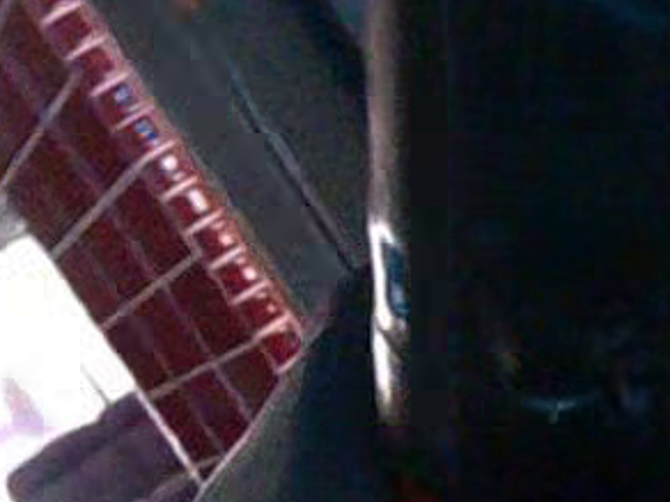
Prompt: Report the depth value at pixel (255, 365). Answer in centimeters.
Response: Somewhere near 48.5 cm.

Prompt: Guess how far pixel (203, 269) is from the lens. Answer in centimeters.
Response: Depth: 47.9 cm.

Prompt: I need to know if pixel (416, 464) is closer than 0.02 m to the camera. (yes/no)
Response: no

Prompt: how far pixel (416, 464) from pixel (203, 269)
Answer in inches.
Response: I'd say 16.7 in.

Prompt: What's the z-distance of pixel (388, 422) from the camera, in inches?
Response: About 2.4 in from the camera.

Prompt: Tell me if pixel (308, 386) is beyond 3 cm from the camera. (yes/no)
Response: yes

